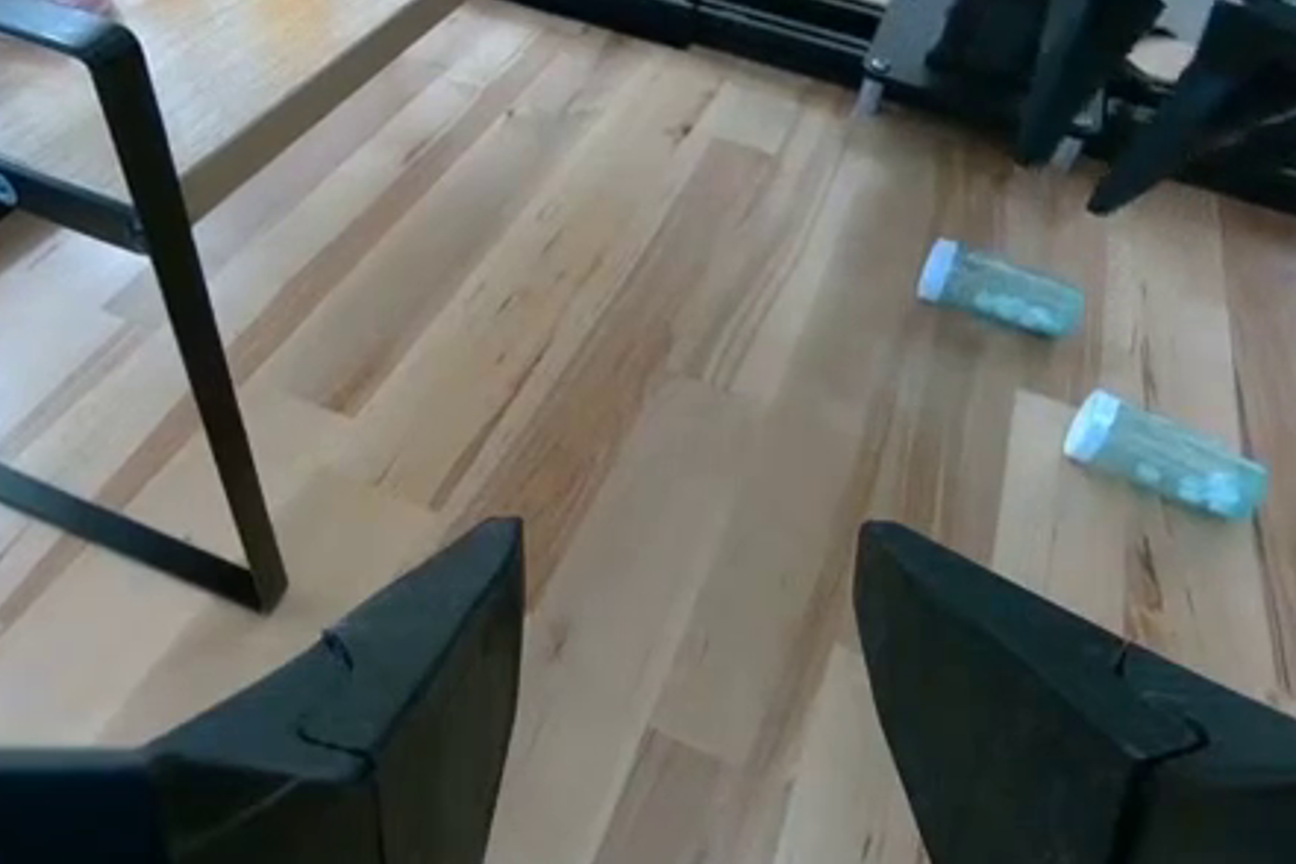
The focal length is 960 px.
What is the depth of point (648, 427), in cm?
34.9
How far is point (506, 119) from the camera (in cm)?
48.2
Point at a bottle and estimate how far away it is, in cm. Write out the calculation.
Position in the image: (977, 280)
Edges: (927, 267), (1078, 317)
Apparent span = sqrt((1078 - 927)**2 + (317 - 267)**2) = 159 px
Actual span ~ 6.6 cm
Depth = focal length * actual span / apparent span = 960 * 6.6 / 159 = 39.8 cm
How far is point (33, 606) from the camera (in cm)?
27.7
